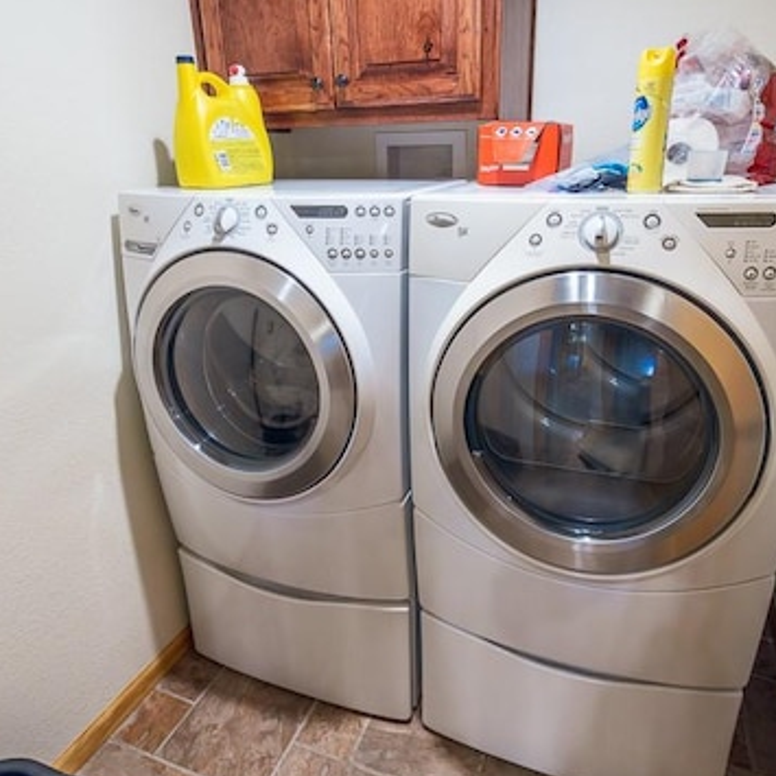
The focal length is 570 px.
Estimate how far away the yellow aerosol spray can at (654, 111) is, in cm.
93.8
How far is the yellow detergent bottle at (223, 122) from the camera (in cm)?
124.3
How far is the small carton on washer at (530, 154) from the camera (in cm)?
117.6
